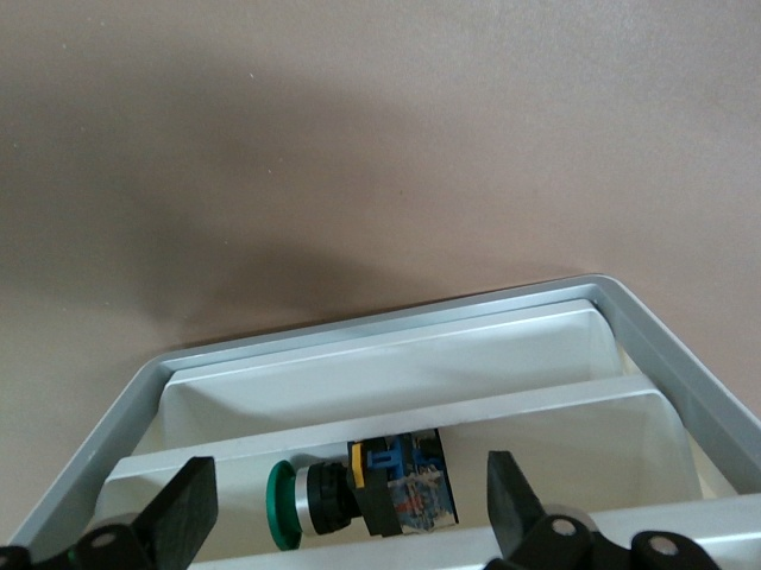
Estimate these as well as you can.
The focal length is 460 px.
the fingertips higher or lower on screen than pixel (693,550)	higher
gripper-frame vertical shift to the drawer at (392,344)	up 2.3 centimeters
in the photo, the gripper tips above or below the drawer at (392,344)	below
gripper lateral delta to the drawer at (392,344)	right 1.5 centimeters
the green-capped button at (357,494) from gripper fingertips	2.5 centimeters
